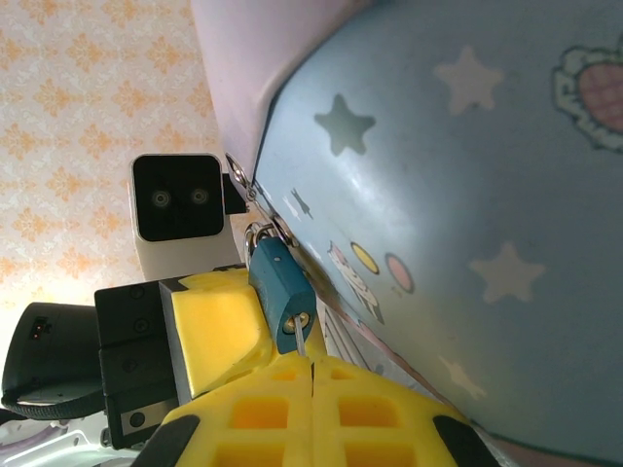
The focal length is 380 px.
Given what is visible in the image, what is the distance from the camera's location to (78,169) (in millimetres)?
657

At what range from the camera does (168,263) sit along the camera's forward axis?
0.192m

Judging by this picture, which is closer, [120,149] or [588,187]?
[588,187]

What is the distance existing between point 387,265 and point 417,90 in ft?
0.090

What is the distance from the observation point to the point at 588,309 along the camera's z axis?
4.3cm

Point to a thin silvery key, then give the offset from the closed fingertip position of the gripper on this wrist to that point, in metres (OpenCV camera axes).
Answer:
[299,337], offset (-0.005, -0.005, 0.015)

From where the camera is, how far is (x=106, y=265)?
696 mm

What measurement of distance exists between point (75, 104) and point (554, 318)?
0.767m

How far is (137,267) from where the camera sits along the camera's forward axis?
2.315 ft

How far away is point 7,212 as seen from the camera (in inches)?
25.63

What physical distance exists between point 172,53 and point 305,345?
2.216ft

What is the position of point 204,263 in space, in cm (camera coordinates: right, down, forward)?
(-5.8, 1.7, 19.9)

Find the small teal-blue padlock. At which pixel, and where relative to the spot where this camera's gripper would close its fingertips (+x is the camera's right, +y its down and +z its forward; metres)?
[281,290], offset (-0.010, -0.019, 0.012)

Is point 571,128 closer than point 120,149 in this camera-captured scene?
Yes

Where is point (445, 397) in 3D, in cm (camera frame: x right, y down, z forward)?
(2.5, 3.2, 7.1)

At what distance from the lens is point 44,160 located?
0.645 metres

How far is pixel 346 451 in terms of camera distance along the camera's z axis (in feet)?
0.185

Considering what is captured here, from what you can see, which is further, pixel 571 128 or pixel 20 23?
pixel 20 23

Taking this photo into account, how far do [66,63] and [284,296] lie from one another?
719 mm
